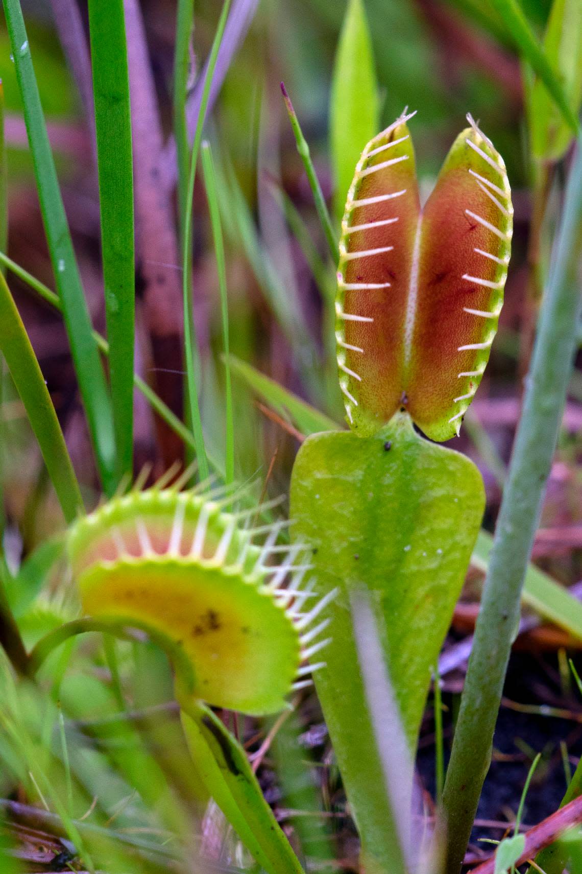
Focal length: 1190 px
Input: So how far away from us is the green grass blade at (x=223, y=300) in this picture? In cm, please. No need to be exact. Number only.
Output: 11
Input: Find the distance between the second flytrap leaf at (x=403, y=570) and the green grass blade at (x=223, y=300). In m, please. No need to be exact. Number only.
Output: 0.03
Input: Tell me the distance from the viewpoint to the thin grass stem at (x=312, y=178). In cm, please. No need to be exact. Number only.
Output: 11
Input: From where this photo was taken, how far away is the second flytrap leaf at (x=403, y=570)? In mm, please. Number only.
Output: 106
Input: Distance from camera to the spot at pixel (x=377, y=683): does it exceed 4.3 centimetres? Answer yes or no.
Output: Yes
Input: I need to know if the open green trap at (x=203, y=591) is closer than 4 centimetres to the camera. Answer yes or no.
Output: No
